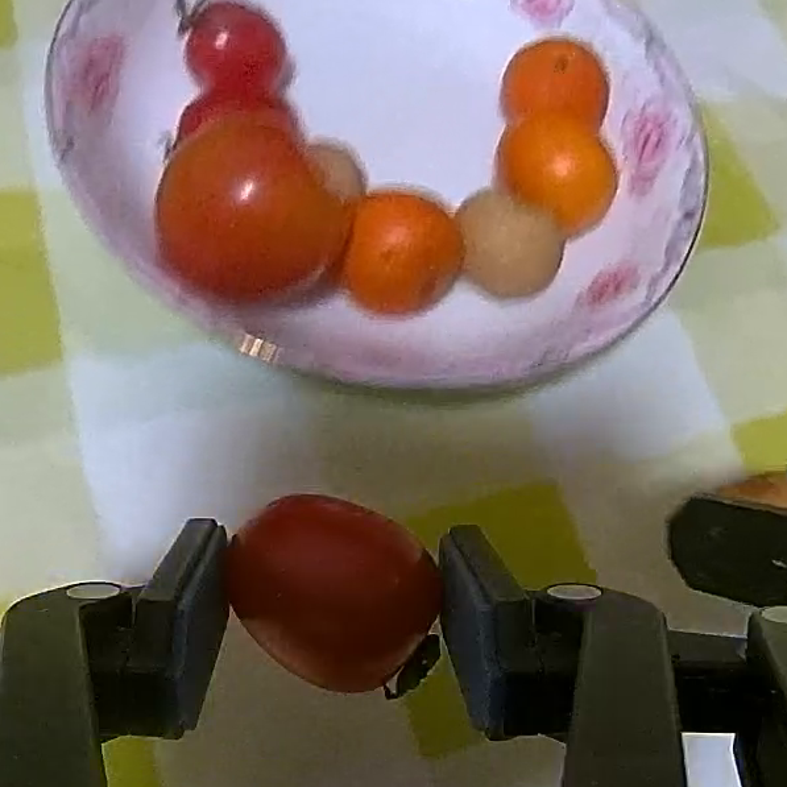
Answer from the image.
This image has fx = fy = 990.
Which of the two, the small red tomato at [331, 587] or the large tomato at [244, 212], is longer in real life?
large tomato
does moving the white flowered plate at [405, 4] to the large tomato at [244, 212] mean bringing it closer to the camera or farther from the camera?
closer
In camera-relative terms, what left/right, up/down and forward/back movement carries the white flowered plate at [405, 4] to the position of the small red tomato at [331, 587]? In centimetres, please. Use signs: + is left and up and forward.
2.2, -14.1, -16.9
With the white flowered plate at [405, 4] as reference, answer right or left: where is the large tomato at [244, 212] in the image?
left
